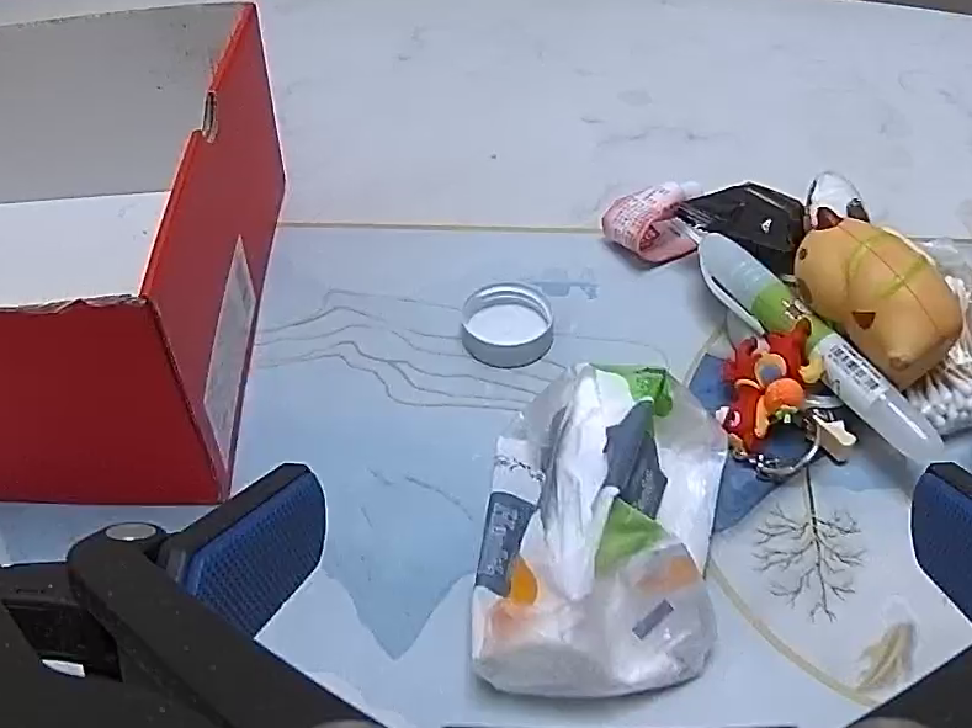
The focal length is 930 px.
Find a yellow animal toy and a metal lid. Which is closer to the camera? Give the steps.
Yellow animal toy: pixel (875, 293), depth ≈ 34.3 cm
Metal lid: pixel (509, 320), depth ≈ 40.4 cm
Compare the depths: 34.3 < 40.4
Answer: yellow animal toy
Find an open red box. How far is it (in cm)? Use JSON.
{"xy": [12, 368], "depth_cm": 25.4}
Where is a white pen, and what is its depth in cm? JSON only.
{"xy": [875, 397], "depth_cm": 34.0}
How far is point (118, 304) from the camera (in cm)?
24.5
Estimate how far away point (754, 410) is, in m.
0.353
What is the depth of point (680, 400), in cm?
32.4
